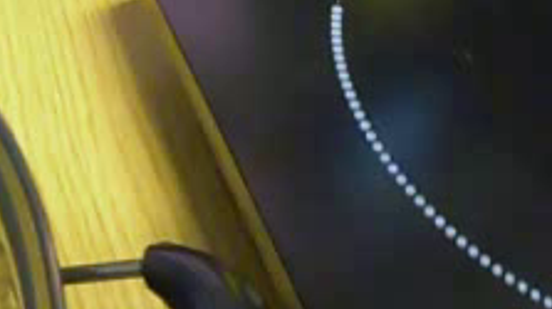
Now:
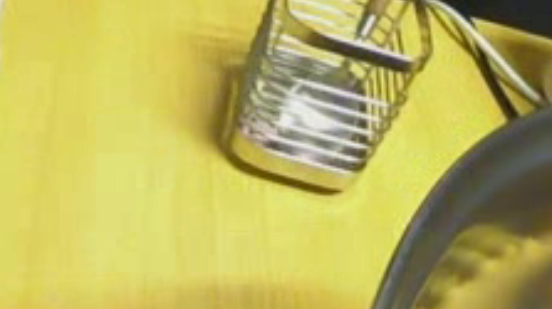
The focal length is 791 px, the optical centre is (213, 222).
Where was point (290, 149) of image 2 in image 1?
out of view
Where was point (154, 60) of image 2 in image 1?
out of view
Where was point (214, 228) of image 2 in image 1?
out of view
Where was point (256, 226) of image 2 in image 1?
out of view
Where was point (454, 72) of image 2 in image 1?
out of view
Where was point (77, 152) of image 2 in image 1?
out of view
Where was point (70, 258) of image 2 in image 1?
out of view
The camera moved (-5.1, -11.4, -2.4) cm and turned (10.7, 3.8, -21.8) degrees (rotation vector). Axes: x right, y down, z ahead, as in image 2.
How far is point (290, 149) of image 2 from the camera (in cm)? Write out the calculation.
In image 1: out of view, so can't triangulate
Depth ≈ 39.9 cm
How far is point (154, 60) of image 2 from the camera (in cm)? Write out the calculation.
In image 1: out of view, so can't triangulate
Depth ≈ 45.8 cm
